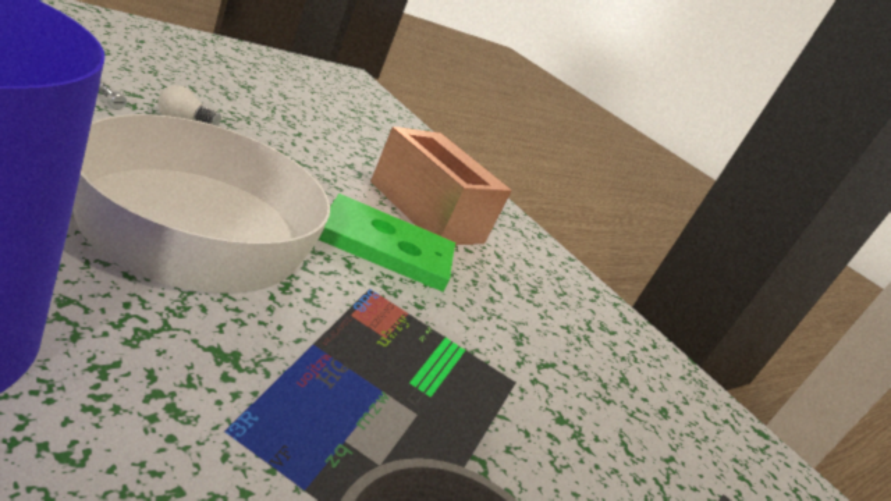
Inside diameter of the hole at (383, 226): 18 millimeters
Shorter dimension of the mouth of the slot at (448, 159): 26 millimeters
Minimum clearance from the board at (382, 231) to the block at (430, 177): 4 millimeters
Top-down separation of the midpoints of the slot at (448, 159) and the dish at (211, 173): 189 millimeters
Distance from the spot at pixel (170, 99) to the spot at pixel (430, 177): 187 millimeters
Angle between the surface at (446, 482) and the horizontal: 89°
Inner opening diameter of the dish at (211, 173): 129 millimeters
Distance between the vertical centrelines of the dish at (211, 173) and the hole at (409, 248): 131 millimeters
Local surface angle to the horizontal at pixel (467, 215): 90°
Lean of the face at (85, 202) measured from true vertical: 8°
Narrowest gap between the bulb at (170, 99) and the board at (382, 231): 101 millimeters
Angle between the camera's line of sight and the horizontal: 25°
